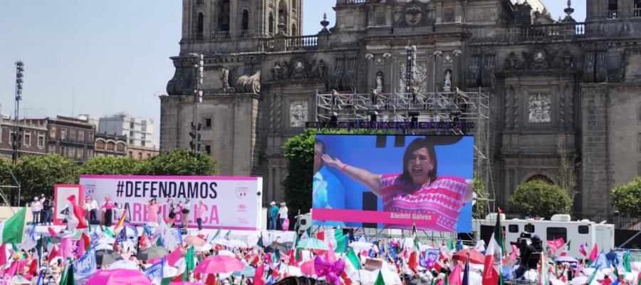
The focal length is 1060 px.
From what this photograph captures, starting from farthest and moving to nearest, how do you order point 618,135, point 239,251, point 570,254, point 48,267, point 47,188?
1. point 47,188
2. point 618,135
3. point 570,254
4. point 239,251
5. point 48,267

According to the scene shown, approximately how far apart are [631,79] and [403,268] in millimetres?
35862

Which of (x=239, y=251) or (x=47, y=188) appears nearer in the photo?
(x=239, y=251)

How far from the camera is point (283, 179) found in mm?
63062

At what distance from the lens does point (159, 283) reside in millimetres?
18875

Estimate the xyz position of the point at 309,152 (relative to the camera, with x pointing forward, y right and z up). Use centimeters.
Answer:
(5656, -59, -51)

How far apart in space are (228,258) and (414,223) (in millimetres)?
18332

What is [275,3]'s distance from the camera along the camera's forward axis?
68312 millimetres

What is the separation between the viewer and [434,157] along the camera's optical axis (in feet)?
125

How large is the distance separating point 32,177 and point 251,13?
1788 centimetres

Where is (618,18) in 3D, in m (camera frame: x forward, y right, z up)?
(57.22, 16.14, 6.69)

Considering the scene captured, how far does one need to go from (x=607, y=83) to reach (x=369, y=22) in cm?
1423

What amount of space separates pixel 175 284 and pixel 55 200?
2619cm

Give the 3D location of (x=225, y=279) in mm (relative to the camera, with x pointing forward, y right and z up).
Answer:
(21234, -1910, -2755)

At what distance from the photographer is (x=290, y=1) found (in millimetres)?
70812

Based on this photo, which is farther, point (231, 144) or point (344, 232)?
point (231, 144)

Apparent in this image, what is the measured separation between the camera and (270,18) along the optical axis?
223 ft

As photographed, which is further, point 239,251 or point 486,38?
point 486,38

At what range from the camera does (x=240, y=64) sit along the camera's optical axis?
66500mm

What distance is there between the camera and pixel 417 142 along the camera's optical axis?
38844 millimetres

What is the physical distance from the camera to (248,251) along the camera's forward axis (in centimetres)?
2942

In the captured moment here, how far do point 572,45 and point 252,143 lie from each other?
65.3 ft

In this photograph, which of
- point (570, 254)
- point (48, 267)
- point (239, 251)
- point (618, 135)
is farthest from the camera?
point (618, 135)
